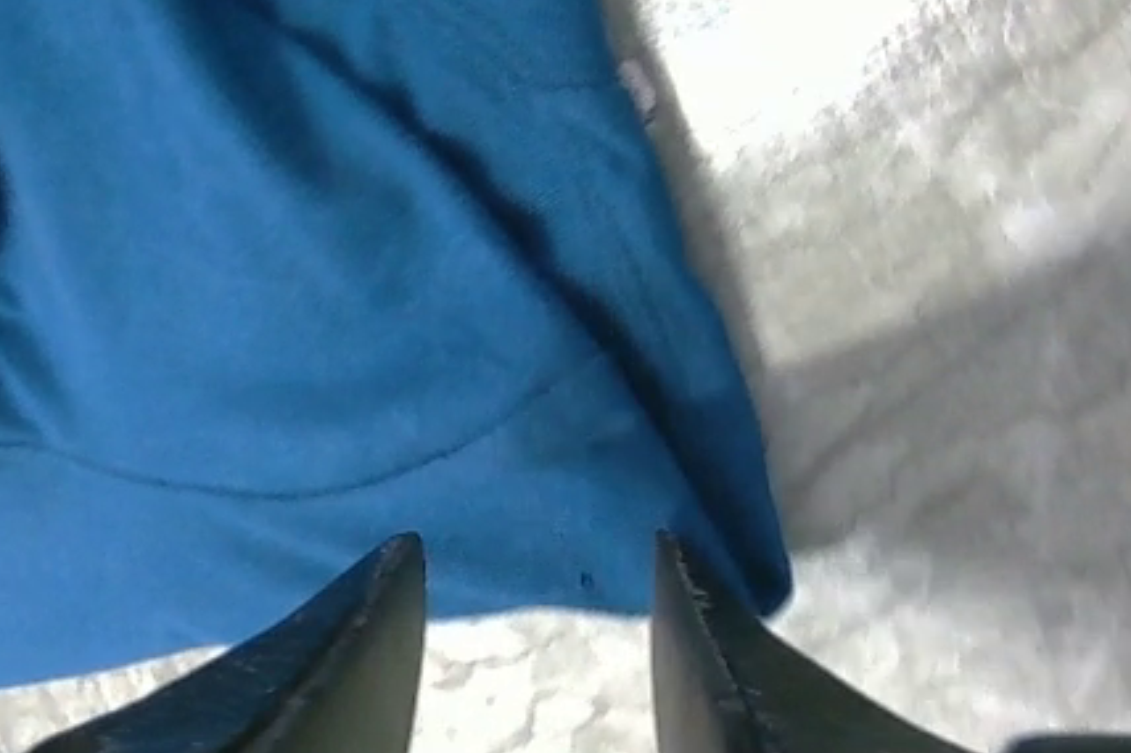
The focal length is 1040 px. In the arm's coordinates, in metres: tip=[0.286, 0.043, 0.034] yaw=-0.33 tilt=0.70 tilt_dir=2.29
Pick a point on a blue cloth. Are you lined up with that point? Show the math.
Blue cloth: pixel (188, 217)
Where the gripper would land if lowered vertically: (624, 487)
Gap right in the image ≈ -0.097 m
Gap up in the image ≈ 0.026 m
Image right, in the arm's axes = (cos(yaw), sin(yaw)) = (cos(-0.33), sin(-0.33)) = (0.946, -0.324)
Image up, in the arm's axes = (-sin(yaw), cos(yaw)) = (0.324, 0.946)
Move = gap right × image right + gap up × image up = -0.097 × (0.946, -0.324) + 0.026 × (0.324, 0.946) = (-0.083, 0.056) m
Goal = tip + move = (0.286, 0.043) + (-0.083, 0.056) = (0.203, 0.099) m
Length of the move = √((-0.083)² + 0.056²) = 0.100 m
Lined up (within 0.02 m)? 0.100 ≥ 0.02, so no
